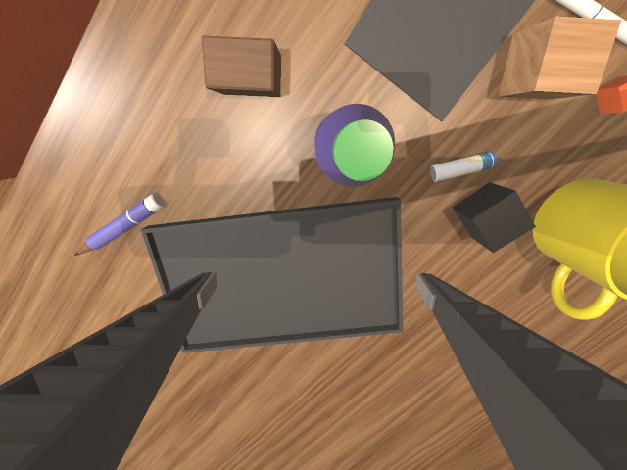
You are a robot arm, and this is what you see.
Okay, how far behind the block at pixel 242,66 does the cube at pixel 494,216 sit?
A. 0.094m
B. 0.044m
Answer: B
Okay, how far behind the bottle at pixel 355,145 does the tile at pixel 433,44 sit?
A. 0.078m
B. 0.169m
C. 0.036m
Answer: A
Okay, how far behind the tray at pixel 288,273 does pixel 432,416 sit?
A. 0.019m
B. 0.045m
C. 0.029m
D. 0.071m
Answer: D
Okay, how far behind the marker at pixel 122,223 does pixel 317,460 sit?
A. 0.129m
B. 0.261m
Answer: A
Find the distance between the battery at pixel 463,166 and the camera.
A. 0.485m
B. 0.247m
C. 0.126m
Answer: B
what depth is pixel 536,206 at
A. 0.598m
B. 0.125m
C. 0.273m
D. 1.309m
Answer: C
